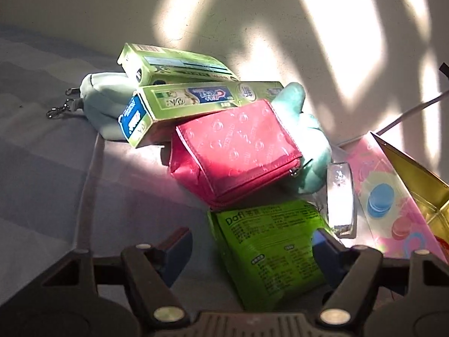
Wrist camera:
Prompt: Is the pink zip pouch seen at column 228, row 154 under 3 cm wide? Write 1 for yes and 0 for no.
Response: 0

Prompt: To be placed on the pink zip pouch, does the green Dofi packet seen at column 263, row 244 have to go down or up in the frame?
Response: up

